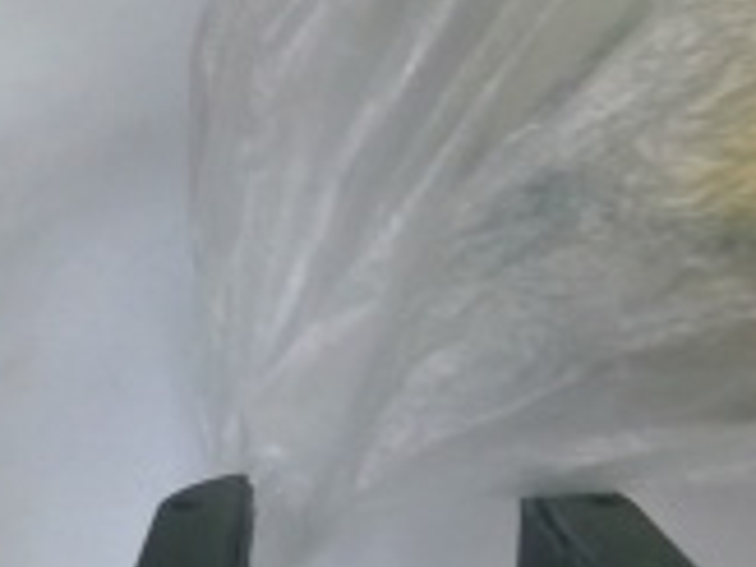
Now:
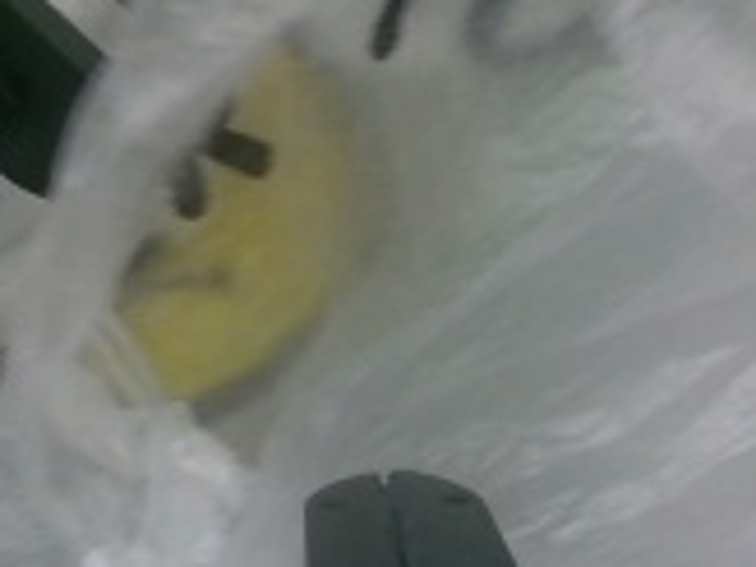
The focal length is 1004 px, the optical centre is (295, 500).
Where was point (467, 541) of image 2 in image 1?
on the gripper
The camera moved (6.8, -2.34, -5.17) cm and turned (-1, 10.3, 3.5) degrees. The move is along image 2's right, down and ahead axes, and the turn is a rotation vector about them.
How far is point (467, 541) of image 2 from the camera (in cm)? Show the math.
Same point in image 1: it moves with the camera, so can't triangulate
Estimated depth ≈ 9.6 cm
